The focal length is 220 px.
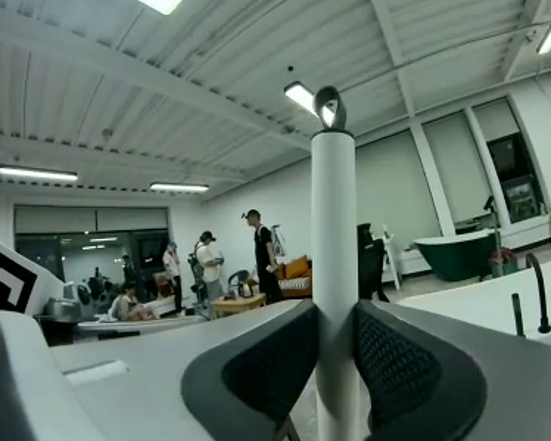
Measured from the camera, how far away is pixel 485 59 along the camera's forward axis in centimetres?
168.0

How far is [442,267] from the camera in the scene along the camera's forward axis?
2.513m

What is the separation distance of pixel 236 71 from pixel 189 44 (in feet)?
1.819

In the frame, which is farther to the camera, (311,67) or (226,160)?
(226,160)

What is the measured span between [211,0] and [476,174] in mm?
4150

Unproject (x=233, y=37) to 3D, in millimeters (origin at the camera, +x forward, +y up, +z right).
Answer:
(1559, 1505, -448)

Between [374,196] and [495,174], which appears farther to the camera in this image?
[374,196]

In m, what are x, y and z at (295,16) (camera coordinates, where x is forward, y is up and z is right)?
(1.394, 1.651, 0.058)

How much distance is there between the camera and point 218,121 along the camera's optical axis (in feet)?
9.536

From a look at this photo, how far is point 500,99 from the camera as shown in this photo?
84.87 inches

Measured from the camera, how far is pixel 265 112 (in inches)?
112.69

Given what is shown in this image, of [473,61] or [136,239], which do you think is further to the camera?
[136,239]

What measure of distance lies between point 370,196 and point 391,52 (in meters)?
2.620

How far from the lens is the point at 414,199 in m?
3.313

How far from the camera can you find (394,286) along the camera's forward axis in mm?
3224

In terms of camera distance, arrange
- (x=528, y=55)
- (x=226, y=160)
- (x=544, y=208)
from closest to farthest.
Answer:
(x=528, y=55), (x=544, y=208), (x=226, y=160)

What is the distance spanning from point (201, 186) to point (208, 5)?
3.565 meters

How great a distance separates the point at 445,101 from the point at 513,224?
7.708 ft

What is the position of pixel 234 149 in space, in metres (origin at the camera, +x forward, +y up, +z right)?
(3.884, 1.221, -0.747)

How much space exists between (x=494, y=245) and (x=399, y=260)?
1591 millimetres

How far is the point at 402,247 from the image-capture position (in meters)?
3.498

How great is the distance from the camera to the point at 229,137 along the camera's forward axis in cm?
341.9

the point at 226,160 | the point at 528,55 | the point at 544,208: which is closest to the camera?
the point at 528,55
